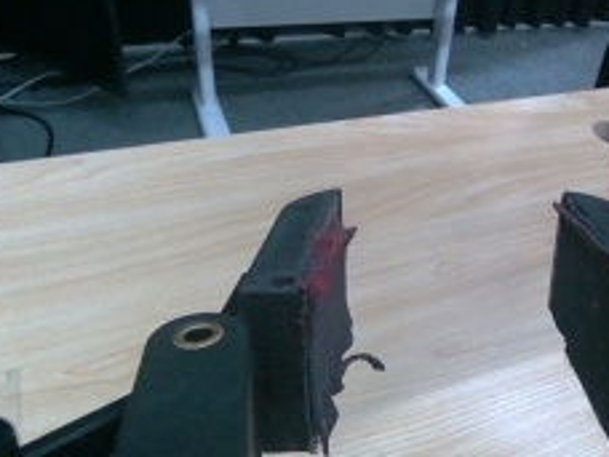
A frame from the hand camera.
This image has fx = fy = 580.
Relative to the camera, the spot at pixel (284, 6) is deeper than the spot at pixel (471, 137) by 45.1 in.
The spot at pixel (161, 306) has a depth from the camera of 12.5 in.
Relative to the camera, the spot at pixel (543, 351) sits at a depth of 11.2 in.
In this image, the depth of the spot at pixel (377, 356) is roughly 11.2 in.
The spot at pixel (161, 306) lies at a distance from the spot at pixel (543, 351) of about 7.9 in.
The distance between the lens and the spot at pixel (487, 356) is 11.1 in.
